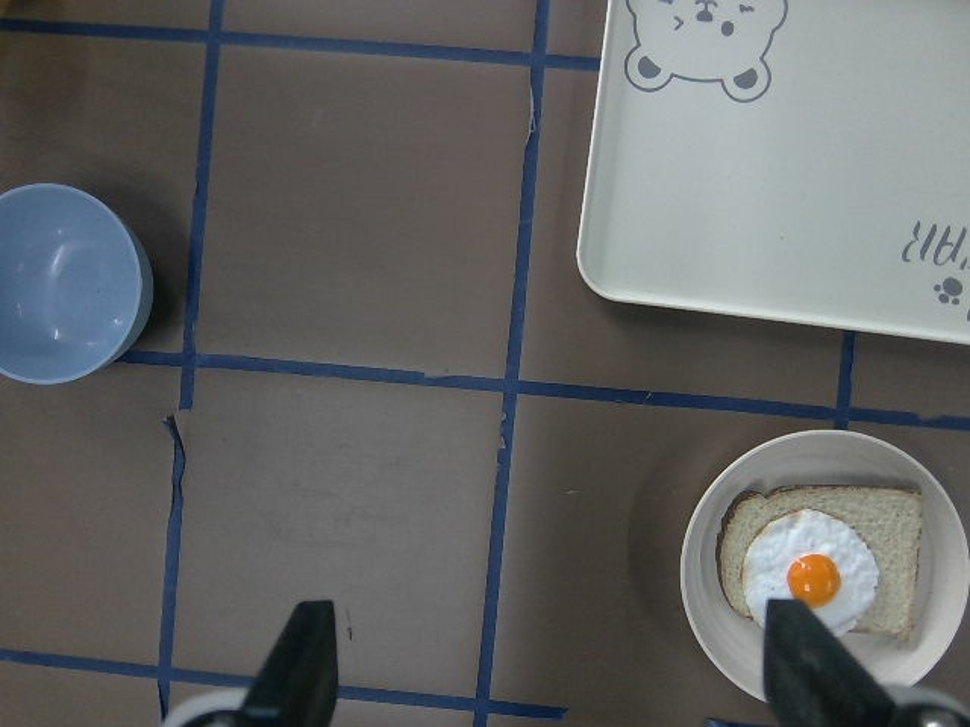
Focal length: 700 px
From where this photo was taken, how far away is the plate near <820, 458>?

roughly 49.9 centimetres

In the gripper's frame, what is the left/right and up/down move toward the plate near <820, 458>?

22.0 centimetres to the right and 4.6 centimetres down

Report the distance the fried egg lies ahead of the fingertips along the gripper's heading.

roughly 31.4 centimetres

